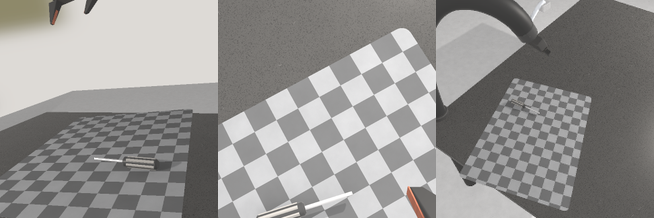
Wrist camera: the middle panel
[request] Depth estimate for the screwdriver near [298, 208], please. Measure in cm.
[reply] It's roughly 41.2 centimetres from the lens.
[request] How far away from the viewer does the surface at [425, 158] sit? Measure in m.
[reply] 0.459 metres or so.
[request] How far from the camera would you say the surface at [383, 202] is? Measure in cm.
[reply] Looks like 44.3 centimetres.
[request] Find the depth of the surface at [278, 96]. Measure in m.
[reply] 0.457 metres or so.
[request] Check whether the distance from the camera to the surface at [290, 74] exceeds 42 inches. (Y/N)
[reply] N.
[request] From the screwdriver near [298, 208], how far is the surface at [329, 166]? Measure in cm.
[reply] My estimate is 8.0 centimetres.
